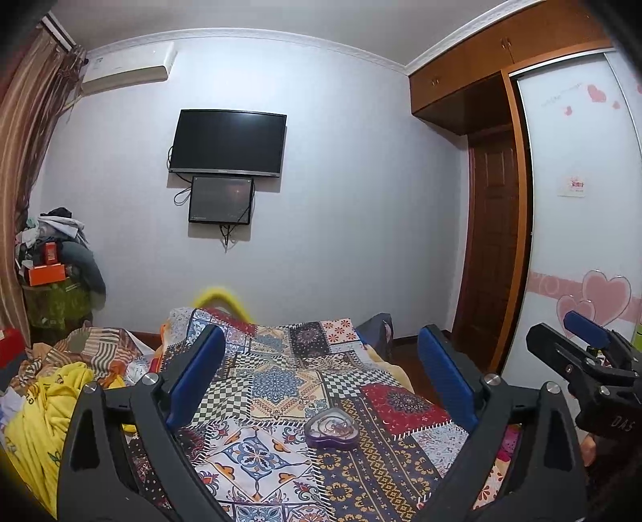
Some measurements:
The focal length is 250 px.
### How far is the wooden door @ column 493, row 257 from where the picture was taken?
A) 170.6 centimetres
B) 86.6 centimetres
A

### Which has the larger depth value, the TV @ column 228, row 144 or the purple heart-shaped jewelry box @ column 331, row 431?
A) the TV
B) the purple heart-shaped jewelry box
A

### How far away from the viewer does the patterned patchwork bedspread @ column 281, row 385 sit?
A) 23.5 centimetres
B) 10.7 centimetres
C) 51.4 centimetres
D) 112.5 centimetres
C

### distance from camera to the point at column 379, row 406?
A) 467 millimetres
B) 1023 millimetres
A

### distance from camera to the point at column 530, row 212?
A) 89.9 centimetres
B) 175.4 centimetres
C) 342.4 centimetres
A

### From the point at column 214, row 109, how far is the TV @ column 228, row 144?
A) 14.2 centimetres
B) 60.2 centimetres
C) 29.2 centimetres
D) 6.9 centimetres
C

